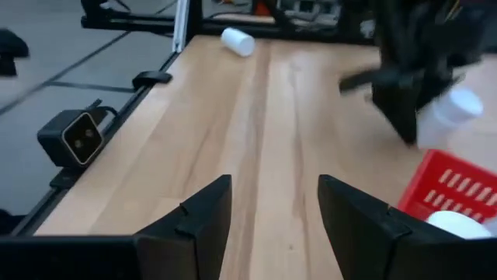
To centre the red basket at (453, 186) in the next shot, should the wrist yaw left or right?
A) right
B) left
A
To measure how far the round white cap at (449, 221) is from the gripper, holding the tape's zero end at the gripper, which way would the tape run as seen from the camera, left or right?
A) right
B) left
A
